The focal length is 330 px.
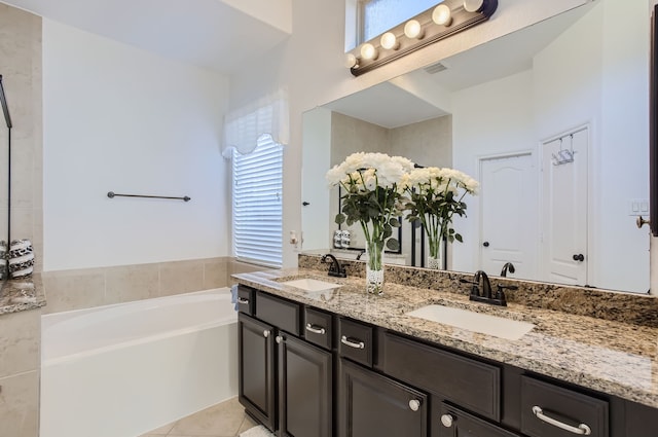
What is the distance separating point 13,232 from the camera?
2.29 meters

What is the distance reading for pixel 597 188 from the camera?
1216 mm

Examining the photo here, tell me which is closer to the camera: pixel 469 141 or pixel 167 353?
pixel 469 141

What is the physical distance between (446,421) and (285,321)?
87 cm

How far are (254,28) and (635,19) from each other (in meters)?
2.24

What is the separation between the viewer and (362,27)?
84.7 inches

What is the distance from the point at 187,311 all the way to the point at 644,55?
10.7ft

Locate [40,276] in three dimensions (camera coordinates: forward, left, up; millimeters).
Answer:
(2312, 2014, -402)

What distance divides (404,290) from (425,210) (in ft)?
1.41

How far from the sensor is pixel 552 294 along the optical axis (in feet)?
4.23

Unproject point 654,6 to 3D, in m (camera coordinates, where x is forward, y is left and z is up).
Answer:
(1.09, -1.07, 0.70)

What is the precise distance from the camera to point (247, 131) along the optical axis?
2.97 m

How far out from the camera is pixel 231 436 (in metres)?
1.90

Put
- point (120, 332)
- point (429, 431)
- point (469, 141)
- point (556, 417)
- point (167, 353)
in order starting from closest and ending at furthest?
point (556, 417)
point (429, 431)
point (469, 141)
point (167, 353)
point (120, 332)

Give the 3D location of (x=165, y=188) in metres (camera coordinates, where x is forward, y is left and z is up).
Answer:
(2.98, 1.48, 0.27)

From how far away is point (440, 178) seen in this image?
1.69 meters

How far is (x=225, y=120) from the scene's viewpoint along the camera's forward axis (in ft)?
10.8

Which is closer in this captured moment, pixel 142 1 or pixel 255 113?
pixel 142 1

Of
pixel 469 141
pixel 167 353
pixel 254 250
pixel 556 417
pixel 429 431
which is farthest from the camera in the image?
pixel 254 250

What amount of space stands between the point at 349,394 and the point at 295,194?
5.14 ft

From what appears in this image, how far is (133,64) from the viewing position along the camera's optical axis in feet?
9.14

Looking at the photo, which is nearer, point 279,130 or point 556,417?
point 556,417

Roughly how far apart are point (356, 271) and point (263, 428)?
3.50 feet
